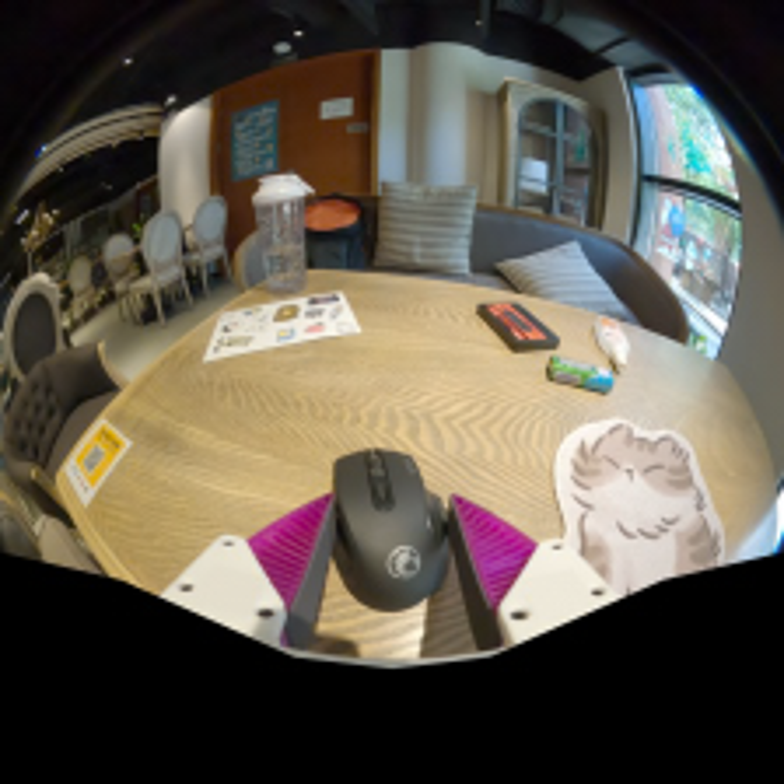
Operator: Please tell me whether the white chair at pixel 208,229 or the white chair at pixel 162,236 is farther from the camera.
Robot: The more distant is the white chair at pixel 208,229.
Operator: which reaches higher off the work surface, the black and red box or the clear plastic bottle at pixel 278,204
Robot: The clear plastic bottle is taller.
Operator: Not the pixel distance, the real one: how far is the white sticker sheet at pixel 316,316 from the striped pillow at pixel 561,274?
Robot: roughly 42.0 inches
